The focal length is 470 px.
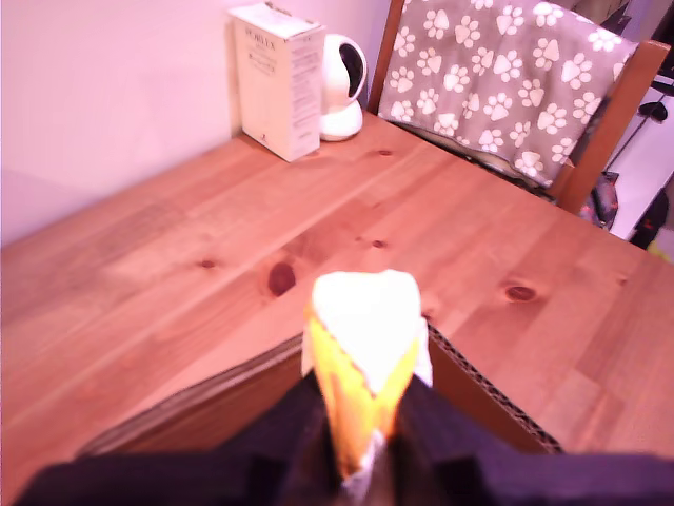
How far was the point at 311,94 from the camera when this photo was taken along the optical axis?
1.761 ft

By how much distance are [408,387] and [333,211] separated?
432mm

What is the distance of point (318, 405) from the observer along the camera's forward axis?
3.73 inches

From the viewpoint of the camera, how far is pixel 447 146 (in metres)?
0.645

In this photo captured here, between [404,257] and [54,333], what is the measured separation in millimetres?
321

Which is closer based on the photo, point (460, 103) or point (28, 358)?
point (28, 358)

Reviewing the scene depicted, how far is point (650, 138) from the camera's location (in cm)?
134.5

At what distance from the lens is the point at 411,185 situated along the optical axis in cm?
56.9

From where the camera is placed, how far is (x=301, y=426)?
0.086 metres

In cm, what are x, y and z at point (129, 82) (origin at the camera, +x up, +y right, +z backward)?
(16.8, -20.4, -46.1)

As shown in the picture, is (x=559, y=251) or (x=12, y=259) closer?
(x=12, y=259)

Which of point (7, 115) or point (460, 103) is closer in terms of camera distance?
point (7, 115)

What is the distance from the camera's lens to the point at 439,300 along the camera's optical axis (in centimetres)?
44.8

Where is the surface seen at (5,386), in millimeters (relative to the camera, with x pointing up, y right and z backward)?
(-98, -253, -360)

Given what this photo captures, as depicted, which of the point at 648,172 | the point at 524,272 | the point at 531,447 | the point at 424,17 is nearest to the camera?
the point at 531,447

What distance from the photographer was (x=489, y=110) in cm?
59.5

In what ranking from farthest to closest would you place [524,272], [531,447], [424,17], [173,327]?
[424,17]
[524,272]
[173,327]
[531,447]

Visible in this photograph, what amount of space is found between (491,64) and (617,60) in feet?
0.440

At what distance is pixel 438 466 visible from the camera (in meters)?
0.071

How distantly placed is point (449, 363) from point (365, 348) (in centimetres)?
12.1

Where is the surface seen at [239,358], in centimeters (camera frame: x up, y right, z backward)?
(-8.4, -8.2, -39.0)

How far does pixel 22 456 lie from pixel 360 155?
457 mm

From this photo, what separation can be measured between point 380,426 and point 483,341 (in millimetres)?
352
